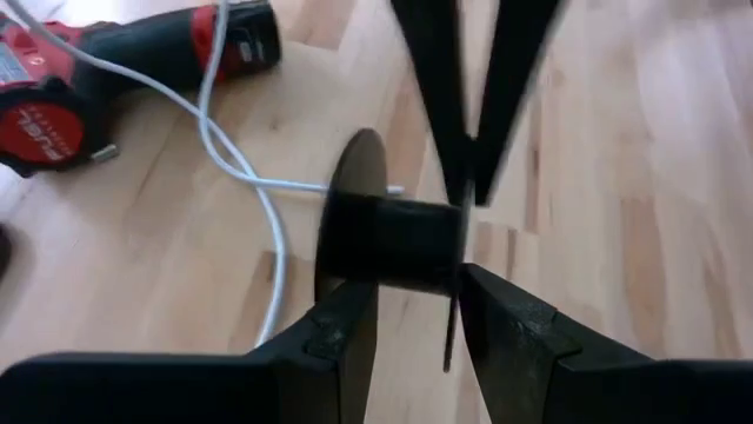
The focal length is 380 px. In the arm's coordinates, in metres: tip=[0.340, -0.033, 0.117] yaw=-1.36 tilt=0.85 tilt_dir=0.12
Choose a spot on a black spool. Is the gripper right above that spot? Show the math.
Black spool: pixel (394, 240)
Going straight down, the gripper lands at: (414, 281)
Error right in the picture: about -0.006 m
Error up in the picture: about 0.009 m
Picture right, in the arm's axes = (cos(yaw), sin(yaw)) = (cos(-1.36), sin(-1.36)) = (0.209, -0.978)
Picture up, in the arm's axes = (-sin(yaw), cos(yaw)) = (0.978, 0.209)
Move = error right * picture right + error up * picture up = -0.006 * (0.209, -0.978) + 0.009 * (0.978, 0.209) = (0.008, 0.008) m
Target = tip + move = (0.340, -0.033) + (0.008, 0.008) = (0.348, -0.025) m
Length of the move = sqrt(0.008^2 + 0.008^2) = 0.011 m
Lined up (within 0.02 m)? 0.011 < 0.02, so yes
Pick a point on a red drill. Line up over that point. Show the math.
Red drill: pixel (81, 77)
Going straight down, the gripper lands at: (414, 281)
Error right in the picture: about -0.178 m
Error up in the picture: about 0.141 m
Picture right, in the arm's axes = (cos(yaw), sin(yaw)) = (cos(-1.36), sin(-1.36)) = (0.209, -0.978)
Picture up, in the arm's axes = (-sin(yaw), cos(yaw)) = (0.978, 0.209)
Move = error right * picture right + error up * picture up = -0.178 * (0.209, -0.978) + 0.141 * (0.978, 0.209) = (0.101, 0.204) m
Target = tip + move = (0.340, -0.033) + (0.101, 0.204) = (0.441, 0.171) m
Length of the move = sqrt(0.101^2 + 0.204^2) = 0.228 m
Already lined up (within 0.02 m)? 0.228 >= 0.02, so no
